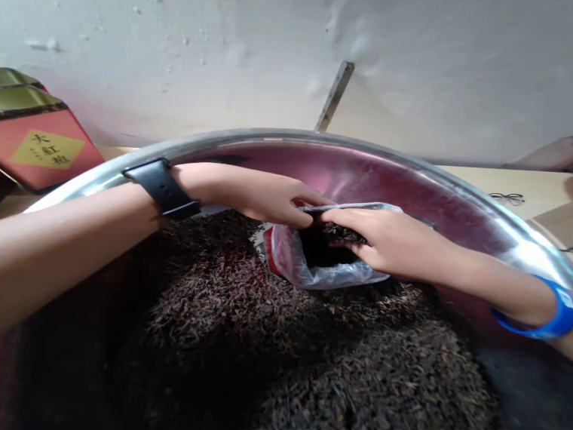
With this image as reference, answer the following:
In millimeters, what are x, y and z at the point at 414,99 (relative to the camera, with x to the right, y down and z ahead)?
(316, -377, 534)

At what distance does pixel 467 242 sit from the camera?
0.377 m

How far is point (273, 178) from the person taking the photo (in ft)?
0.694

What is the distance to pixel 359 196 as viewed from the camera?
49.2 centimetres

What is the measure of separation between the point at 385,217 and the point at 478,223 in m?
0.252

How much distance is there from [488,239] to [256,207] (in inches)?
14.35

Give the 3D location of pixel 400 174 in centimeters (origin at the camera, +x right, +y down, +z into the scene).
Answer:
(20.7, -9.8, 41.3)

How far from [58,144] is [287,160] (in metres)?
0.379

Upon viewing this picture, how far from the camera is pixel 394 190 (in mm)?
448

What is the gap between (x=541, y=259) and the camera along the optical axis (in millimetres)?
294

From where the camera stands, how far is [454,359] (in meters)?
0.255

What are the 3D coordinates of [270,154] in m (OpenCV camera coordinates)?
(-0.028, -0.142, 0.410)

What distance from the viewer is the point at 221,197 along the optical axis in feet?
0.594

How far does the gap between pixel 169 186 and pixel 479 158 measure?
102.3 cm

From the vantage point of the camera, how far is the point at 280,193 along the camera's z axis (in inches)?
8.22

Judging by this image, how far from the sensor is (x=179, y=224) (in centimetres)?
37.9
